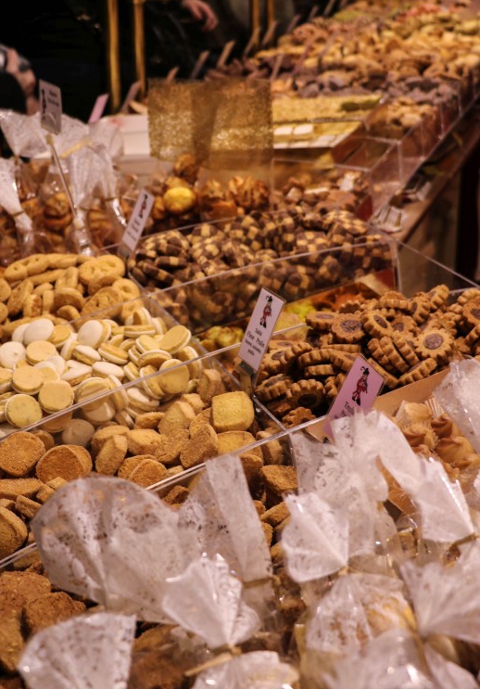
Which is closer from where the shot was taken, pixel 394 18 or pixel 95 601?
pixel 95 601

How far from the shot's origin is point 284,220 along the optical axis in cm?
207

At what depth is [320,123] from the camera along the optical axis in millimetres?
2651

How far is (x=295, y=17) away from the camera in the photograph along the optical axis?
4317 millimetres

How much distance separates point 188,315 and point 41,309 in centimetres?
31

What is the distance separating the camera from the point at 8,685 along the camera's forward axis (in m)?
1.04

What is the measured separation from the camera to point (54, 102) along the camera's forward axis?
214 cm

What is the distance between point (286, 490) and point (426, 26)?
3063 millimetres

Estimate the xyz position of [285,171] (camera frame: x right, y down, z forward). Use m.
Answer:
(0.13, -0.50, 2.47)

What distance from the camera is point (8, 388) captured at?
156 centimetres

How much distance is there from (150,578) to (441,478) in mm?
367

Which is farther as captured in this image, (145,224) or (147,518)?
(145,224)

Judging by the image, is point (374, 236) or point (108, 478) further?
point (374, 236)

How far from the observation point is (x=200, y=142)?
2341 millimetres

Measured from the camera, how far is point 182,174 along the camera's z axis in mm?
2310

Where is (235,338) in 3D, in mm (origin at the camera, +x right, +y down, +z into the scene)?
(-9, -12, 1801)

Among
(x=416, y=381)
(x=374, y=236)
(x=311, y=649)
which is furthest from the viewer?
(x=374, y=236)

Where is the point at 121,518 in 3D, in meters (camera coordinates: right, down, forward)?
(-0.14, 0.20, 1.02)

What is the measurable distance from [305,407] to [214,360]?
0.19 m

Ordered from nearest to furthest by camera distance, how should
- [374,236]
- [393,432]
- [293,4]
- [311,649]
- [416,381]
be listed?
[311,649]
[393,432]
[416,381]
[374,236]
[293,4]

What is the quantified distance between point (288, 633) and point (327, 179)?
1613 mm

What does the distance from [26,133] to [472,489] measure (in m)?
1.50

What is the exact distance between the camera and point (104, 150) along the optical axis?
85.5 inches
